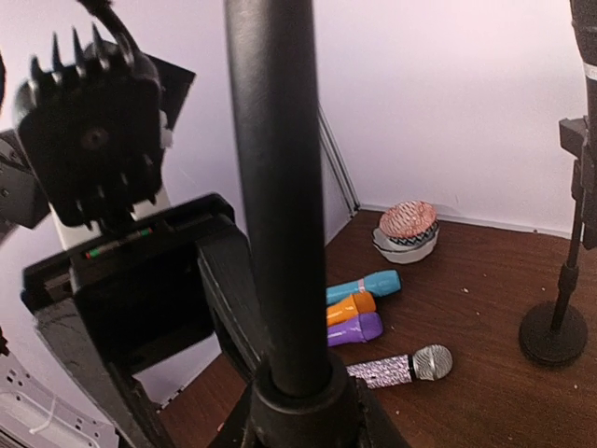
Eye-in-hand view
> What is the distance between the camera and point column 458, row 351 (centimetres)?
About 40.4 cm
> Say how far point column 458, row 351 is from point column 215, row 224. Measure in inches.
About 16.9 in
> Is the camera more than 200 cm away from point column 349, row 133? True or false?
False
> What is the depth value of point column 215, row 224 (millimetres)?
About 127 mm
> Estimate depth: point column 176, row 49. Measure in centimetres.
About 51.4 cm
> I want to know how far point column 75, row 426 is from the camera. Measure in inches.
About 10.3 in
